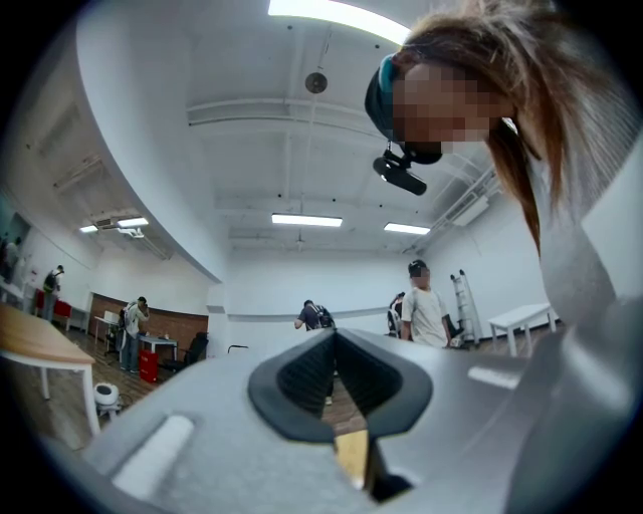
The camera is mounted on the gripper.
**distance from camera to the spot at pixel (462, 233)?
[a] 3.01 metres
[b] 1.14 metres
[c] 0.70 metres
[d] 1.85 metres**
a

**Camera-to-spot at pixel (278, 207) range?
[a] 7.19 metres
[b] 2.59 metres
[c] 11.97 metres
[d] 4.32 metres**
b

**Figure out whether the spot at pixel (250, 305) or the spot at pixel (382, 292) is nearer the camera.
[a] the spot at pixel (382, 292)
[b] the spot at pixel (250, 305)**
b

